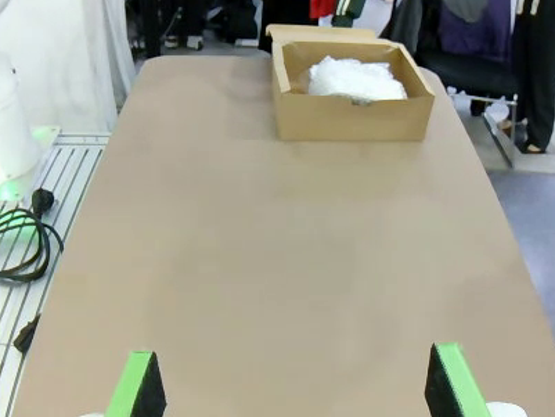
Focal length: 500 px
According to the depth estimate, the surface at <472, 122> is 2587 mm from the camera.
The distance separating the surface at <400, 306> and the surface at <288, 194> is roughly 226 mm.
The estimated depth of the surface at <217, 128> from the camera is 799 mm.
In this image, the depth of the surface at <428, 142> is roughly 801 mm.
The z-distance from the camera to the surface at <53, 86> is 1592 mm.
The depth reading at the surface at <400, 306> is 555 mm.
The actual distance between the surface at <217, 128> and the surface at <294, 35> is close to 251 mm.
